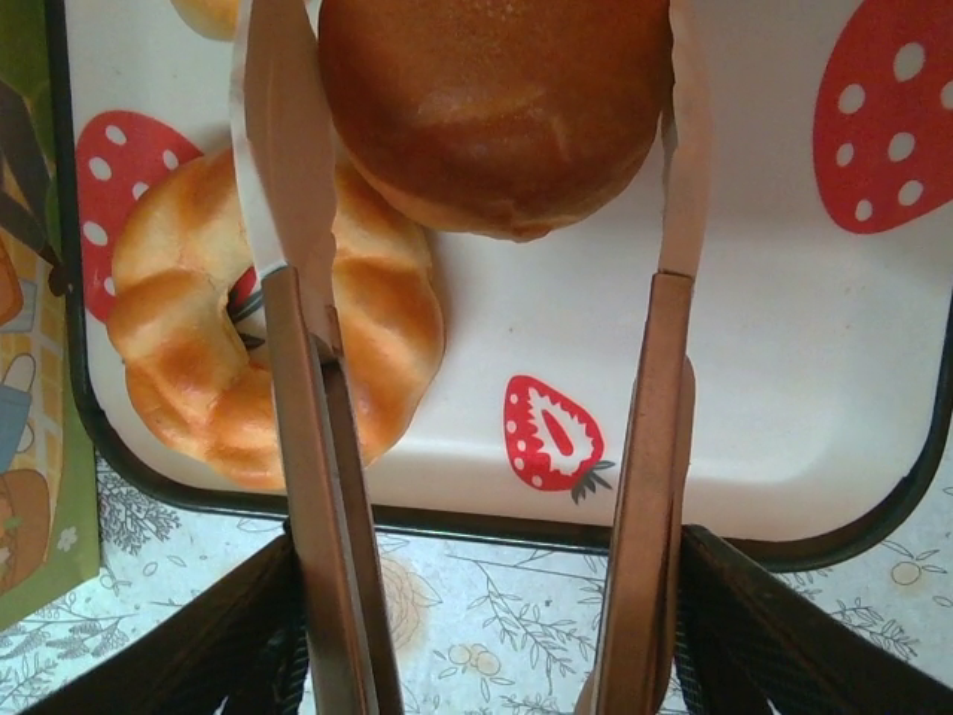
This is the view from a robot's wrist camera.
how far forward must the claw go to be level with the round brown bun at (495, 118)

Approximately 5.5 cm.

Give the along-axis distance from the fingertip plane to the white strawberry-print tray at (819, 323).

Approximately 8.5 cm.

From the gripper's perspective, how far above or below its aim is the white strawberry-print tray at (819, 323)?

Up: 0.6 cm.

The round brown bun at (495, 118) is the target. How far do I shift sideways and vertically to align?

Right: 0.1 cm, then up: 6.3 cm.

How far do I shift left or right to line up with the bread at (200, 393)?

Left: 8.6 cm.

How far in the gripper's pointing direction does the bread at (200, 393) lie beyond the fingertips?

Approximately 8.0 cm.

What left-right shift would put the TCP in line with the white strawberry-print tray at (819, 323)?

Right: 9.8 cm.

